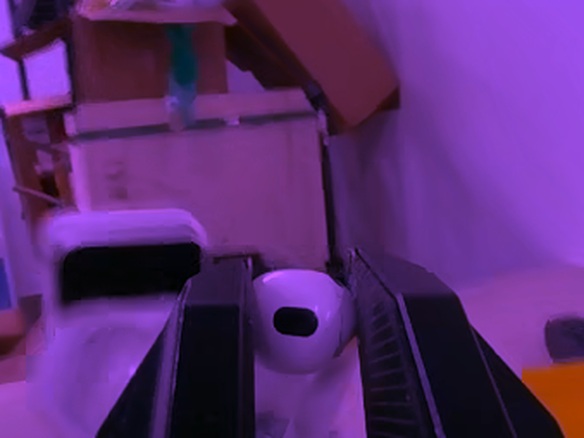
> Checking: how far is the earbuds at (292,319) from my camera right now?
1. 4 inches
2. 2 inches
1. 4 inches
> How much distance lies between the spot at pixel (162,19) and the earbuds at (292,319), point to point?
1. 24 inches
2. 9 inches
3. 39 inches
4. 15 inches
3. 39 inches
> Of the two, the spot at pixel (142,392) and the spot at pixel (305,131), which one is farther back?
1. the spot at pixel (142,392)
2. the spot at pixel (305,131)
2. the spot at pixel (305,131)
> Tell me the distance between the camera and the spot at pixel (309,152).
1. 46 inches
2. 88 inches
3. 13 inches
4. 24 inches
1. 46 inches
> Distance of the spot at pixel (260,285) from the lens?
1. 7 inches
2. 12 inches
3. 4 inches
3. 4 inches
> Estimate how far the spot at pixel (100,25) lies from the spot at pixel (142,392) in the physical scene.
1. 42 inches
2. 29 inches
1. 42 inches
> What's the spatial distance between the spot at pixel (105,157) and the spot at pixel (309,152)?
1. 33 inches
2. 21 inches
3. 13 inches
3. 13 inches
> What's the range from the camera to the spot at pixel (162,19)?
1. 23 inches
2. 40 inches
2. 40 inches
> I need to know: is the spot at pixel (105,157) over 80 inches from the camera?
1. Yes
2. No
2. No
